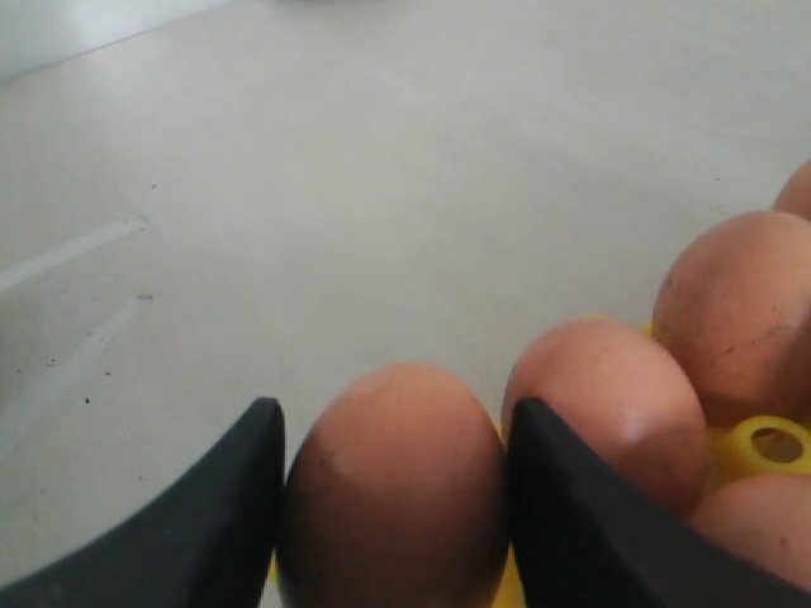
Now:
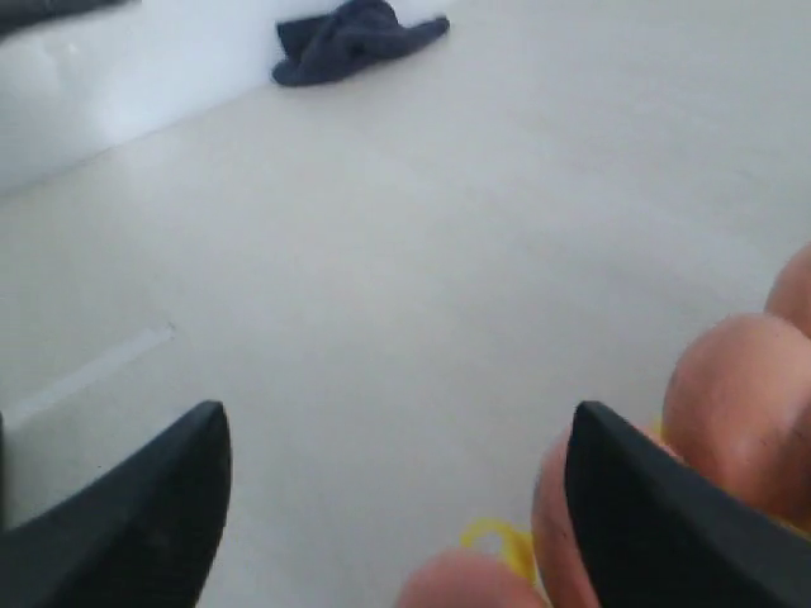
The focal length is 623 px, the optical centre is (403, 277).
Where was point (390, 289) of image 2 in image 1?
[371, 197]
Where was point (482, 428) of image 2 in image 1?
[459, 337]
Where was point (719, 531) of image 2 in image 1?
on the gripper
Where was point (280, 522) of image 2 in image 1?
hidden
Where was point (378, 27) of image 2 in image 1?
out of view
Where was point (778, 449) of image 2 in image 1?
[789, 346]
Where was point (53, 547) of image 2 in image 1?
on the gripper
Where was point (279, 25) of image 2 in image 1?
out of view
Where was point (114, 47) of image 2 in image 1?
out of view
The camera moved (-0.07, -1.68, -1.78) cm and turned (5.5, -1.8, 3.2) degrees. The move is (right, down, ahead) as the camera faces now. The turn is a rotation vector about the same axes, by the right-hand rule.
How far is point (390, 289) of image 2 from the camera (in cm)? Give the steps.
Same point in image 1: (371, 197)
Lens distortion: small
With the camera's turn undone = (371, 197) rotated by (-5.5, 1.8, -3.2) degrees = (388, 259)
Disparity in y = 259 - 289 = -30 px
Pixels from centre = 259 - 277 = -18 px
Depth = (focal length · move down - pixels from centre · move ahead) / disparity = (623 · (-1.68) - (-18) · (-1.78)) / (-30) = (-1046.64 - 32.04) / (-30) = -1078.68 / (-30) = 36.0 cm
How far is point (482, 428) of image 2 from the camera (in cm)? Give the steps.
Same point in image 1: (459, 337)
Lens distortion: small
With the camera's turn undone = (459, 337) rotated by (-5.5, 1.8, -3.2) degrees = (485, 395)
Disparity in y = 395 - 428 = -33 px
Pixels from centre = 395 - 277 = 118 px
Depth = (focal length · move down - pixels from centre · move ahead) / disparity = (623 · (-1.68) - 118 · (-1.78)) / (-33) = (-1046.64 - (-210.04)) / (-33) = -836.6 / (-33) = 25.4 cm
